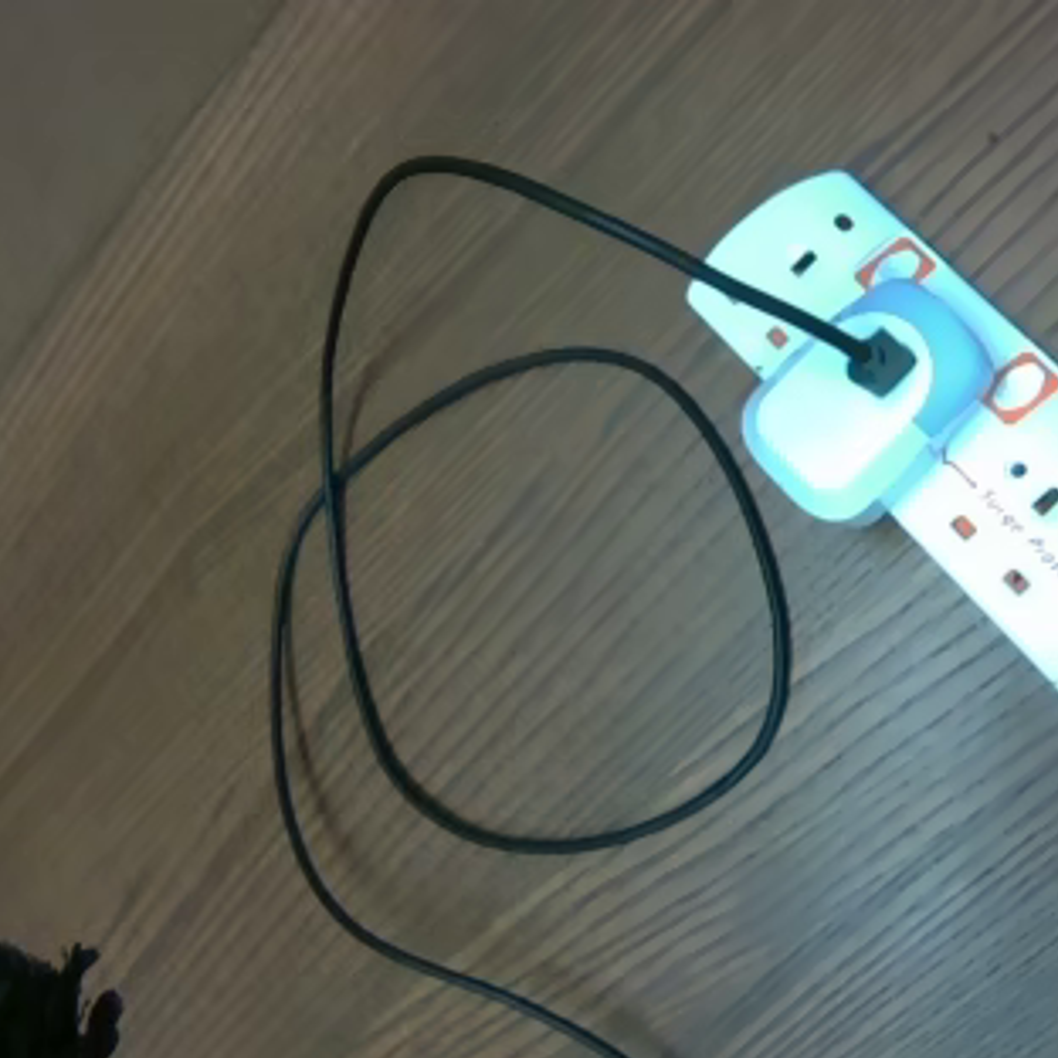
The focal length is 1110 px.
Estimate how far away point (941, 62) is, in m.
0.364
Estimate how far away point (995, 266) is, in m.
0.354
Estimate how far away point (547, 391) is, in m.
0.422
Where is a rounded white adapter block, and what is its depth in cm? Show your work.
Location: (839, 439)
Edges: (782, 487), (955, 314)
Span in the image = √((955 − 782)² + (487 − 314)²) = 245 px
True span ≈ 6.7 cm
Depth = focal length × true span / span in the image = 1110 × 6.7 / 245 = 30.4 cm
